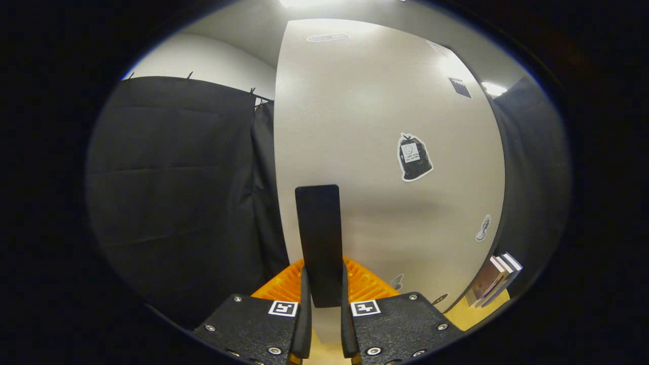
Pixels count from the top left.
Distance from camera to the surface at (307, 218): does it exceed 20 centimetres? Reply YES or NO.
NO.
